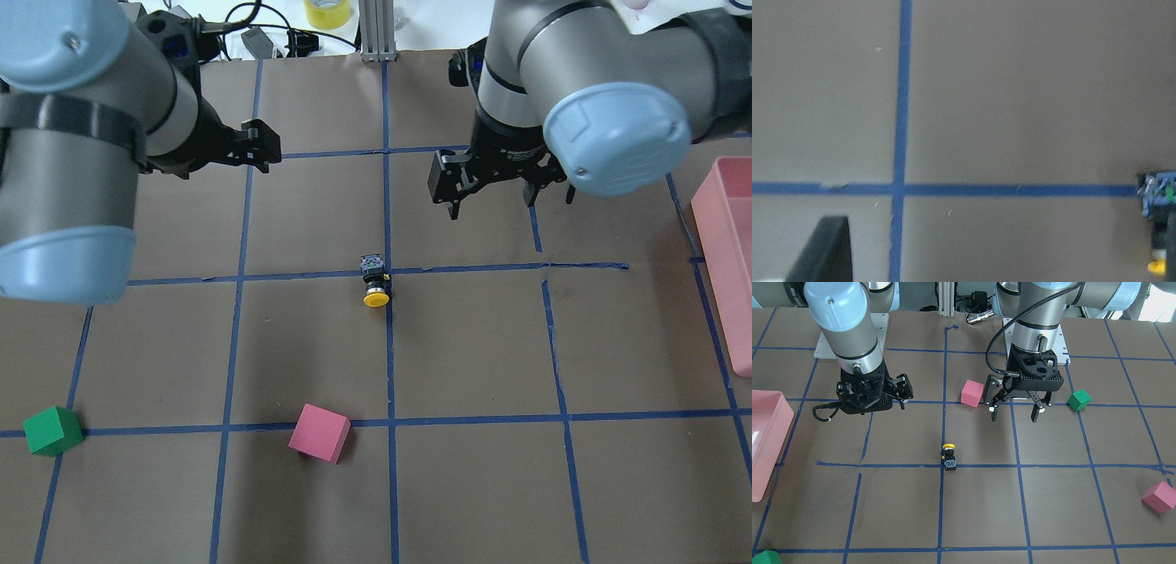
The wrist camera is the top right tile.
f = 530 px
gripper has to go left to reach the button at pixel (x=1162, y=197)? nope
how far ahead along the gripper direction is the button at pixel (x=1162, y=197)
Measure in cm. 25.3 centimetres
